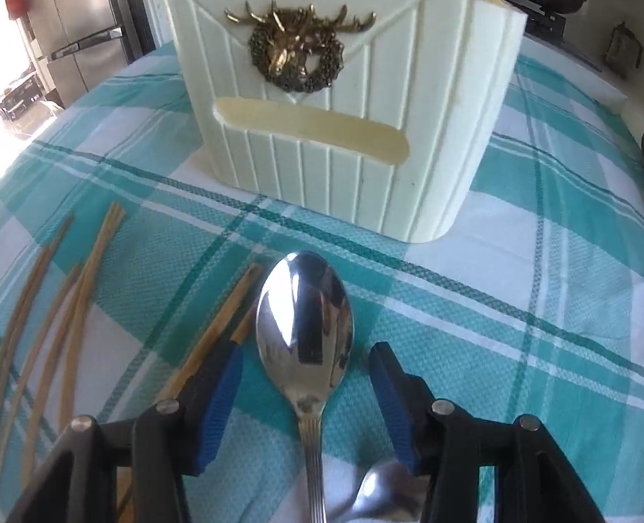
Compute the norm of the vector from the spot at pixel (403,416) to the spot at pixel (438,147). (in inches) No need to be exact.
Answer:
4 inches
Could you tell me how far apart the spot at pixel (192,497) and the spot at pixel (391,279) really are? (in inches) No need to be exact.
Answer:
5 inches
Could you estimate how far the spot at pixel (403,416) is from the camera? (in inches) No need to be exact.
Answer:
3 inches
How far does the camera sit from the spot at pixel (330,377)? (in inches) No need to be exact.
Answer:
4 inches
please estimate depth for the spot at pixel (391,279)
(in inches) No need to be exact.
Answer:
6 inches
